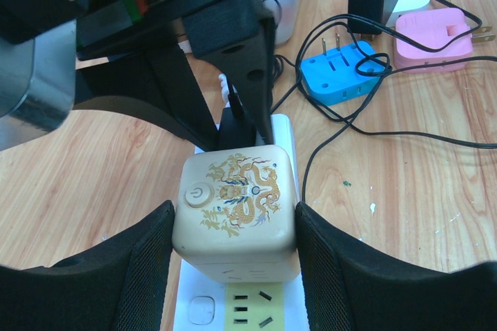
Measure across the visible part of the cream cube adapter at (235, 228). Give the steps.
Actual size: about 6.8 cm
Edge pixels: (232, 150), (237, 281)
Apparent size = sqrt((237 - 232)^2 + (281 - 150)^2) = 131 px
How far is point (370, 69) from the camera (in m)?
0.255
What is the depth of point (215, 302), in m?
0.173
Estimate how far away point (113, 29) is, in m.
0.091
